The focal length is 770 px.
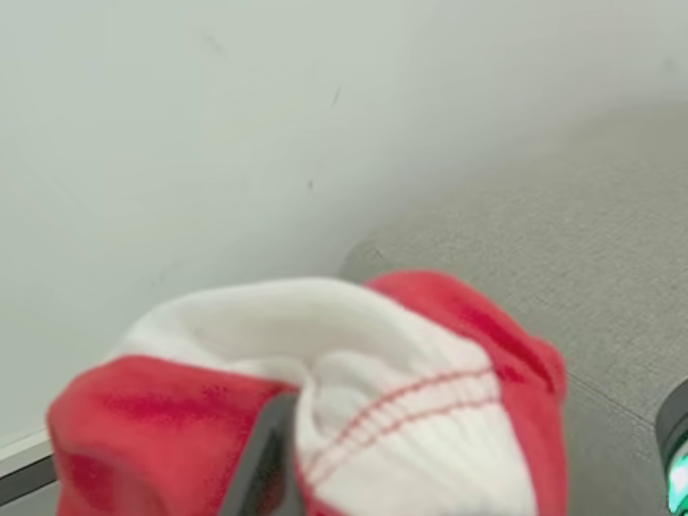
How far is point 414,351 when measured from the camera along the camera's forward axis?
0.317ft

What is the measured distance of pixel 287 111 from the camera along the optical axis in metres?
0.837

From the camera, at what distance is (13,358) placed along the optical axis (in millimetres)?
726

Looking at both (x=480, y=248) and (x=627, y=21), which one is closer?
(x=480, y=248)

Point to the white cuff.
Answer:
(384, 417)

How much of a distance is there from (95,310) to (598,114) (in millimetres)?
862

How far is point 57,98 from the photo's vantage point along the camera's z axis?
2.169 feet

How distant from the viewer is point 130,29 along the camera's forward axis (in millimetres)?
681

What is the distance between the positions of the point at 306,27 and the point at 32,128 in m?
0.300

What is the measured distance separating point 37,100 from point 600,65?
0.856 metres

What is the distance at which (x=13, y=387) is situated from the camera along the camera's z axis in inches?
29.07

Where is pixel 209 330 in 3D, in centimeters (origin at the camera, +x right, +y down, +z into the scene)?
(-2.1, 1.1, 11.7)

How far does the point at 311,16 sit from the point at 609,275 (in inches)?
16.28

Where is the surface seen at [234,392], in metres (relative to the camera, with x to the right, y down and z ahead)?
(-0.016, 0.020, 0.109)

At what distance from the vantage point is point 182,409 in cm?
11.3

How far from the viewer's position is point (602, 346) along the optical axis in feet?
1.731

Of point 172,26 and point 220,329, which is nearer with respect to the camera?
point 220,329
